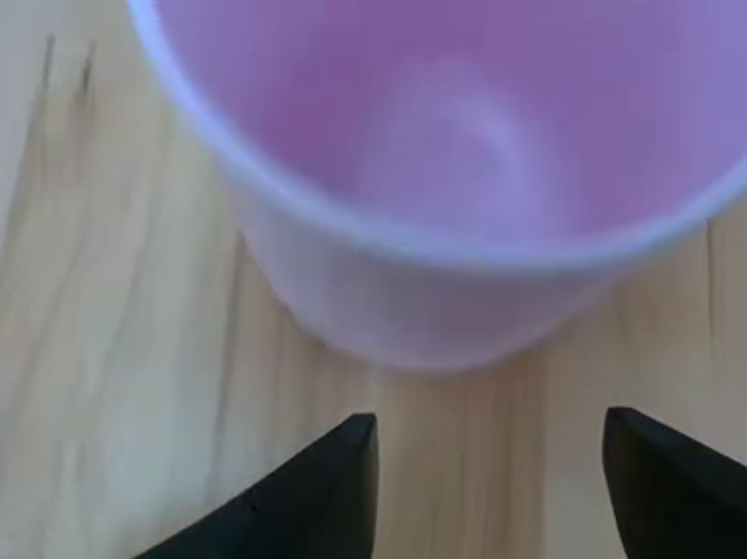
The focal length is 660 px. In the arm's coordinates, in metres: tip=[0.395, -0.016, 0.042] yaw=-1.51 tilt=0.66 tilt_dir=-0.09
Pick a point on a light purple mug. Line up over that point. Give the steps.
Light purple mug: at (487, 118)
Spot straight below the gripper: (451, 464)
Offset right in the picture ≈ 0.009 m
Offset up in the picture ≈ 0.085 m
Picture right, in the arm's axes = (cos(yaw), sin(yaw)) = (cos(-1.51), sin(-1.51)) = (0.061, -0.998)
Picture up, in the arm's axes = (-sin(yaw), cos(yaw)) = (0.998, 0.061)
Move = offset right × picture right + offset up × picture up = 0.009 × (0.061, -0.998) + 0.085 × (0.998, 0.061) = (0.085, -0.004) m
Target = tip + move = (0.395, -0.016) + (0.085, -0.004) = (0.480, -0.020) m
Length of the move = √(0.085² + (-0.004)²) = 0.085 m
Already lined up (within 0.02 m)? 0.085 ≥ 0.02, so no
